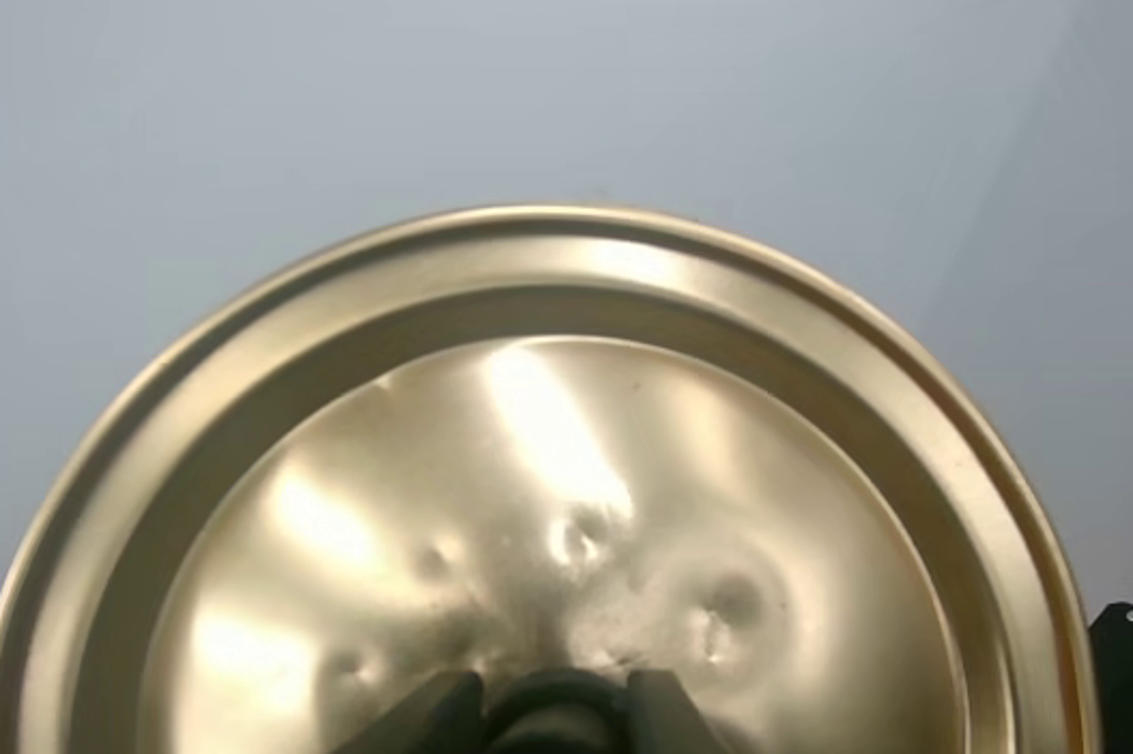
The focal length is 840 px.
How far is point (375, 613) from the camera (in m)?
0.138
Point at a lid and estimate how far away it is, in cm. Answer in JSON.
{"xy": [508, 441], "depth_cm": 13.8}
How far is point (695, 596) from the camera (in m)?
0.139
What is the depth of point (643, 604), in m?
0.139
